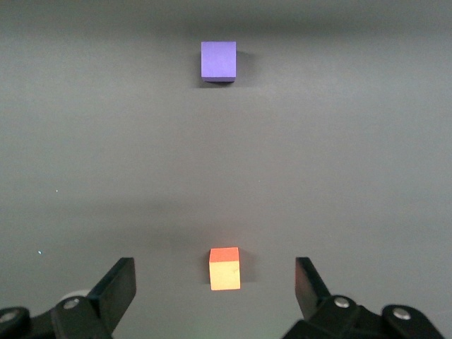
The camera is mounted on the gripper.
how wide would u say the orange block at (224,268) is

Around 62 mm, I'd say.

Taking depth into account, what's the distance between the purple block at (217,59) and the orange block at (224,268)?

Somewhere around 403 mm.

